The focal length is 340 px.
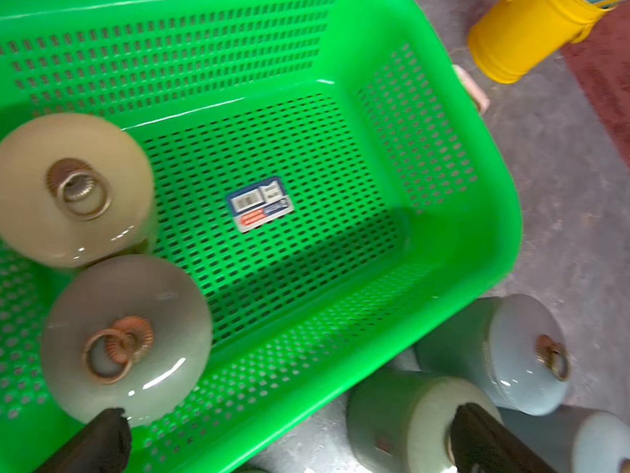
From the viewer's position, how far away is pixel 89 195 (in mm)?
167

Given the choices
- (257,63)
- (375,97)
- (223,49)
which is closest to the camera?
(223,49)

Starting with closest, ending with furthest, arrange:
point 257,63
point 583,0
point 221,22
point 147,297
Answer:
point 147,297, point 221,22, point 257,63, point 583,0

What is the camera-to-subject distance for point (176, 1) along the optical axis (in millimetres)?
217

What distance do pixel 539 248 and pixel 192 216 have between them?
39.9 centimetres

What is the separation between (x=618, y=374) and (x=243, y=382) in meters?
0.448

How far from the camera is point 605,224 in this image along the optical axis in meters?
0.481

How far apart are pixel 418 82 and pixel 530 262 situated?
24.5 centimetres

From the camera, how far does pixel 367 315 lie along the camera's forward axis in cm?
24.5

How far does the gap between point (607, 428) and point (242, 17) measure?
1.306ft

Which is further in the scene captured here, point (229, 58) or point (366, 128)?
point (366, 128)

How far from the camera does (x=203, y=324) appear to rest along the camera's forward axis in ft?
0.590

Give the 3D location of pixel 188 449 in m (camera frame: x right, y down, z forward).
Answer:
(-0.065, 0.101, 0.168)

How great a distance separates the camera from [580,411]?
283mm

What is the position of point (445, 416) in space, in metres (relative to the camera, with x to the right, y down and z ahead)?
(0.082, 0.107, 0.224)

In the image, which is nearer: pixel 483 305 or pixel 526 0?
pixel 483 305

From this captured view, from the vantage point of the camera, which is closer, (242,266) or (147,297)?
(147,297)

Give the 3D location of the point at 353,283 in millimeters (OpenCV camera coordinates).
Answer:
(34, 40, 315)

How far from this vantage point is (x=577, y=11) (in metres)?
0.383

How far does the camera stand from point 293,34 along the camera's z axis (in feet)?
0.974

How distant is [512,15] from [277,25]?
308 mm

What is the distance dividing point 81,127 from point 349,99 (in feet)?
0.867

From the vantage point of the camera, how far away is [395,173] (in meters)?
0.353
